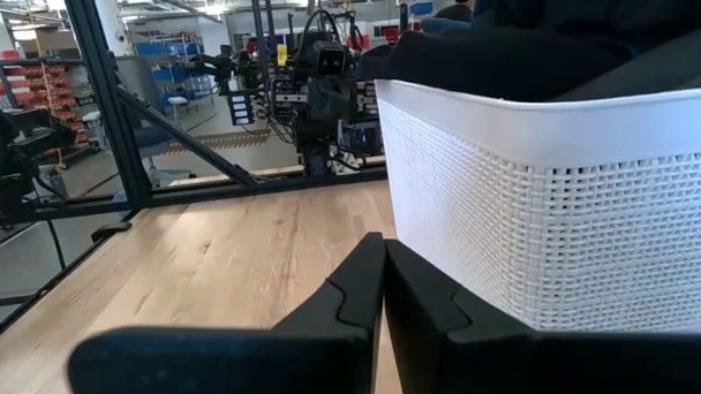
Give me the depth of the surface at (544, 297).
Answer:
179 millimeters
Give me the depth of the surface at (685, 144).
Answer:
150 millimeters
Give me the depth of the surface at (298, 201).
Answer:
686 millimeters
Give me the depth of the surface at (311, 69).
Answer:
554 millimeters
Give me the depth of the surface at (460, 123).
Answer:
196 millimeters
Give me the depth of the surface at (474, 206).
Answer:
202 millimeters
